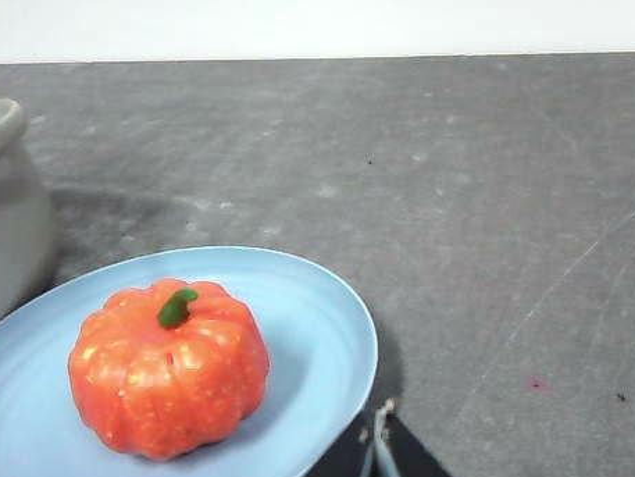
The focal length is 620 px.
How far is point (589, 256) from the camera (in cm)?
37.3
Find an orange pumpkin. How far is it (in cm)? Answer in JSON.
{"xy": [167, 365], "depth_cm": 24.2}
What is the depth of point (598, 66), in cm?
64.5
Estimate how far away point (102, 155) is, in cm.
55.5
